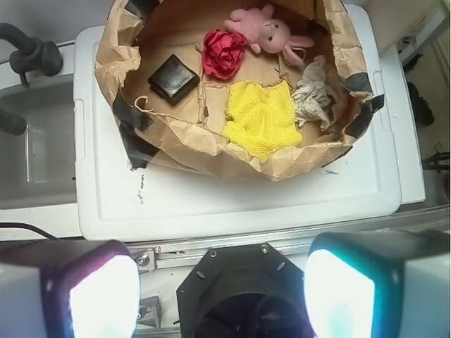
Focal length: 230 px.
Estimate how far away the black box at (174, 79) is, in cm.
29.1
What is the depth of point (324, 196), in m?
0.290
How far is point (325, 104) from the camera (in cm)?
27.1
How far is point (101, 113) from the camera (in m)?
0.301
